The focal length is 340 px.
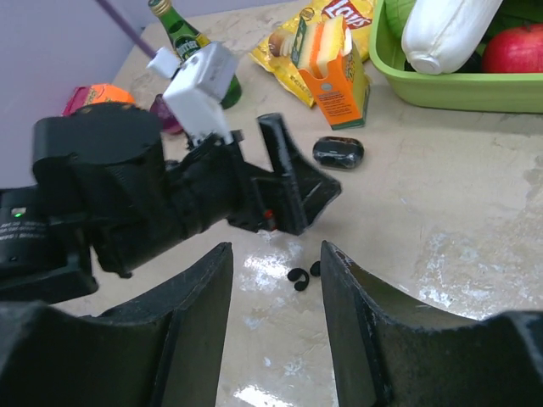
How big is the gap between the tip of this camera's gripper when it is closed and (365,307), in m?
0.077

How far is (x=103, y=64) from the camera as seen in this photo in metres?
0.776

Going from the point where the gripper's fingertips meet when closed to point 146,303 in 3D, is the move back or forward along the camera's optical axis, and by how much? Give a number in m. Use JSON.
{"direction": "back", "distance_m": 0.070}

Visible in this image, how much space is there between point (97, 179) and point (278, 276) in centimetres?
26.0

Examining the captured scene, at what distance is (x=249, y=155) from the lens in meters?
0.500

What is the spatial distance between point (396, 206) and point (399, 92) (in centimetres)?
14.4

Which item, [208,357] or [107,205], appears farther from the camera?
[107,205]

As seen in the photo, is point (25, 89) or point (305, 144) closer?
point (305, 144)

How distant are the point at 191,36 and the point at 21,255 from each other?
14.63 inches

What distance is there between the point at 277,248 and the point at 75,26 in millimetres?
688

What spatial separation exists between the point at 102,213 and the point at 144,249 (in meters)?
0.047

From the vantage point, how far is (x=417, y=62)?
1.080 feet

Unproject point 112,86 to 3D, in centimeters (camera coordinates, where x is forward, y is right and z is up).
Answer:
(66.4, -33.3, 24.5)

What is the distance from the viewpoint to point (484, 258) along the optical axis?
32.5 centimetres

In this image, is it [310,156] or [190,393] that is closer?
[190,393]

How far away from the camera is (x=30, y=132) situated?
0.669m

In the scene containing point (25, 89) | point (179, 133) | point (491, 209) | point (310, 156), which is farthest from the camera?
point (25, 89)

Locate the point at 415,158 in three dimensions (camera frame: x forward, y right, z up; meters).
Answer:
(0.396, 0.163, 0.059)

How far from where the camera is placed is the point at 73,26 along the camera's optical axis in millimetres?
707

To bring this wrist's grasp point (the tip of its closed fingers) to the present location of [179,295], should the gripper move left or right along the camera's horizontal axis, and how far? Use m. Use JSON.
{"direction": "left", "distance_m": 0.024}

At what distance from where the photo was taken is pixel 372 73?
47.2cm

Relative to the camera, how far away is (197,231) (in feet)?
0.888

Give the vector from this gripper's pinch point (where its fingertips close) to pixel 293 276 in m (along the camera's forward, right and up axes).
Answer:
(0.237, 0.019, -0.061)

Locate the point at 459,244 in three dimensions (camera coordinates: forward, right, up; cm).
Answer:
(33.9, 18.5, -3.7)

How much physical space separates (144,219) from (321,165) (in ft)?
0.882

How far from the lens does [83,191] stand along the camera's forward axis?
0.192 meters

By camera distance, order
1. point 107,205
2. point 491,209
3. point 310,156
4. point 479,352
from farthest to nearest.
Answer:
point 310,156 > point 491,209 > point 107,205 > point 479,352
